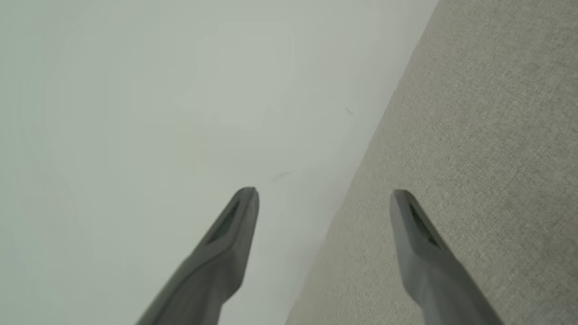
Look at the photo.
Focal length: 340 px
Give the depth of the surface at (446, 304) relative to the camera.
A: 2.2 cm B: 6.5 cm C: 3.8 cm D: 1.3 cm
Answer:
B: 6.5 cm
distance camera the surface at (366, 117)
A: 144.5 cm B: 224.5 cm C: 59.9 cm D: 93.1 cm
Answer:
C: 59.9 cm
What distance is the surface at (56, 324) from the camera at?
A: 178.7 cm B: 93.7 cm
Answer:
B: 93.7 cm
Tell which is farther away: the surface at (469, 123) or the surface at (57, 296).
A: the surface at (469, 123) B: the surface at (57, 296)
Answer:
B: the surface at (57, 296)
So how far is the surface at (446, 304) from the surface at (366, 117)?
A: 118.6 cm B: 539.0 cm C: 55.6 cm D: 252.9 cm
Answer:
C: 55.6 cm
